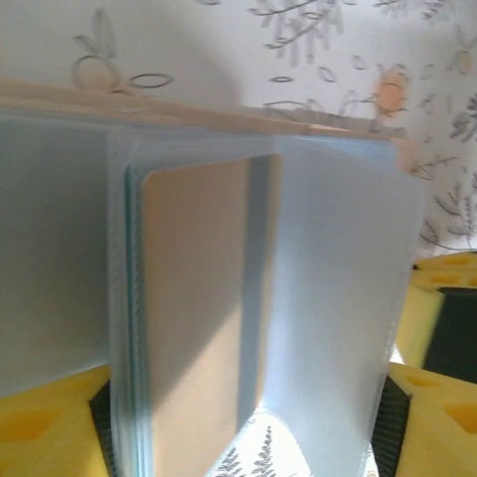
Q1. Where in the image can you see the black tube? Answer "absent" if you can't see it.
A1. absent

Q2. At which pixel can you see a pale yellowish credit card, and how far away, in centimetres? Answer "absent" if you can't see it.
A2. (201,298), 9.9 centimetres

